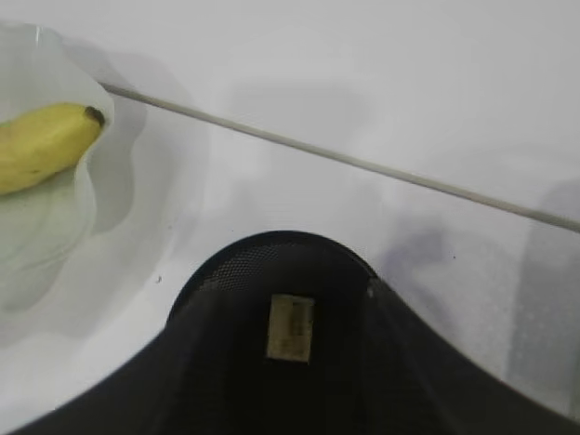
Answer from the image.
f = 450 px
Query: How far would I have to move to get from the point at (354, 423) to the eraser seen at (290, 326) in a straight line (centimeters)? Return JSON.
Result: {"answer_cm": 5.5}
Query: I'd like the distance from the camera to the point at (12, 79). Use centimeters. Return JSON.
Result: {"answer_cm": 31.1}
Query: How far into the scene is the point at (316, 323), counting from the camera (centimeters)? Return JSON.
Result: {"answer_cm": 25.0}
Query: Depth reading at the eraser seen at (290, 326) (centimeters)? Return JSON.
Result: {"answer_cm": 23.9}
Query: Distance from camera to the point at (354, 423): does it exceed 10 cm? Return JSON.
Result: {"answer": true}
